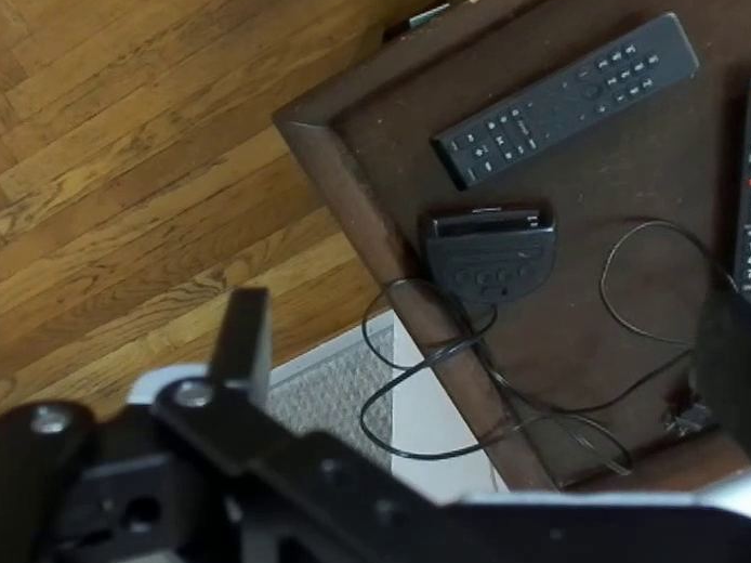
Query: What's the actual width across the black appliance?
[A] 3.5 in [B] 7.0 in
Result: A
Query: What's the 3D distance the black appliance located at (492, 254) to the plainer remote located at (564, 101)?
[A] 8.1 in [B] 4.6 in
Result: B
